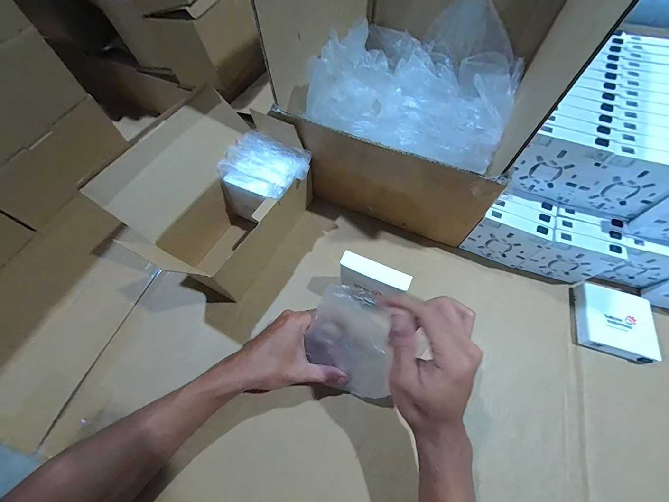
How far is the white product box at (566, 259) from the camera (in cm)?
39.5
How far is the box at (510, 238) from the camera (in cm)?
40.8
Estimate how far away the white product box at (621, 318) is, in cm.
38.9
